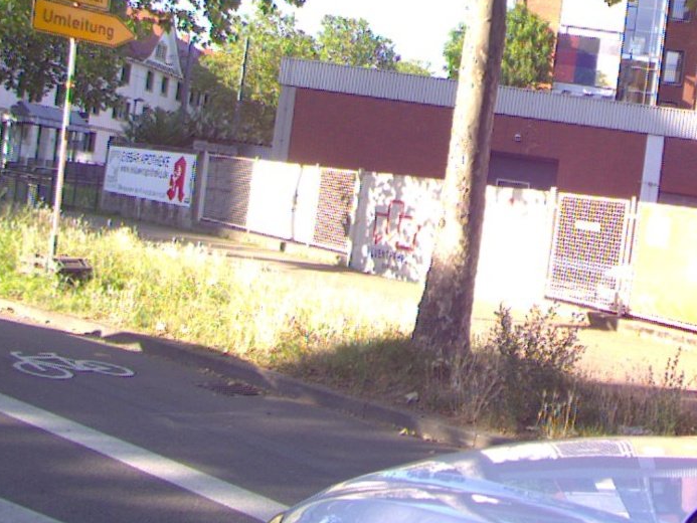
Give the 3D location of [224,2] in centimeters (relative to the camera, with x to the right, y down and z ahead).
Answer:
(-226, -476, 1941)

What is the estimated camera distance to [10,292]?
10.9 metres

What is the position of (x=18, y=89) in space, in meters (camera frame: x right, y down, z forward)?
(-18.73, -9.74, 61.80)

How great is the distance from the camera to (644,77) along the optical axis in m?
57.0

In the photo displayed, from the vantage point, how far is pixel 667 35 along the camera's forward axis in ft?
196

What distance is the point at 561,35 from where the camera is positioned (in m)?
52.7

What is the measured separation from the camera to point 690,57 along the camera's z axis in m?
59.5

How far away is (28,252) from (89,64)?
4676cm

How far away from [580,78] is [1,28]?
40.4 m

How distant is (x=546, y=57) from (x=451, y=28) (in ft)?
18.7

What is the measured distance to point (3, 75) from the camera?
61256mm

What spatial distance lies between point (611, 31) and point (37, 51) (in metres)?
30.6

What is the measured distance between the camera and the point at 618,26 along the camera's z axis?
5205cm

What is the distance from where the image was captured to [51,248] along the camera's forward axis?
13.5 metres

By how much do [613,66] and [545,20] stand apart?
10.4 m

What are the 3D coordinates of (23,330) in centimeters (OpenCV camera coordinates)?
(-280, 57, 949)

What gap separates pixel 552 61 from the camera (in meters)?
52.3

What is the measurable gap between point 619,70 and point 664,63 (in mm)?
9559
